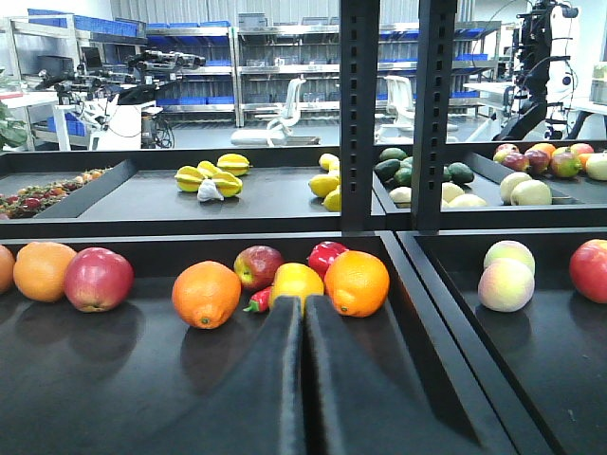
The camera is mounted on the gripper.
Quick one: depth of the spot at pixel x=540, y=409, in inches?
17.4 inches
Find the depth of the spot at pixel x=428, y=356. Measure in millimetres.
514 millimetres
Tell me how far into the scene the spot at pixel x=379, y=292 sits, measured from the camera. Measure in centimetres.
64.7 centimetres
